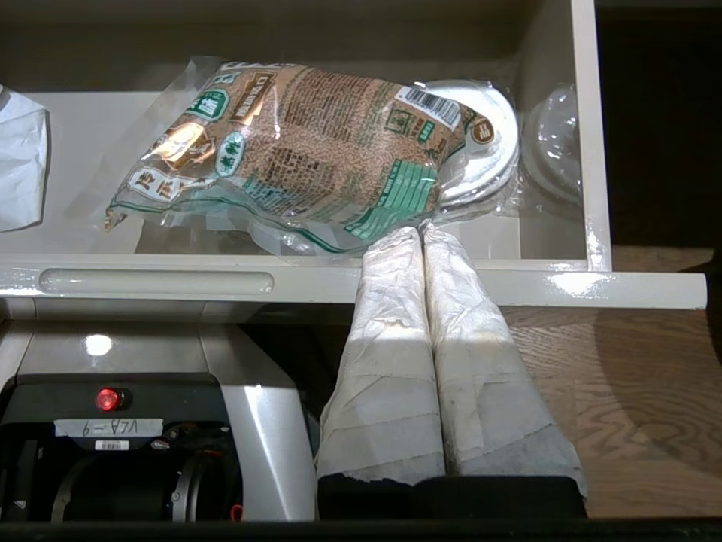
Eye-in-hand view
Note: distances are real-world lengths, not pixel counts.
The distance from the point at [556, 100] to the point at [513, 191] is 6.2 cm.
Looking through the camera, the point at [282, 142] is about 27.6 cm away.
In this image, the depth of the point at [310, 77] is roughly 28.1 cm.
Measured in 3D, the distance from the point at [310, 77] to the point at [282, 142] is 4.2 cm.
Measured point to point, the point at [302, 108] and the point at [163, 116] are 8.3 cm apart.
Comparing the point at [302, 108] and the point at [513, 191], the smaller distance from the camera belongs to the point at [302, 108].
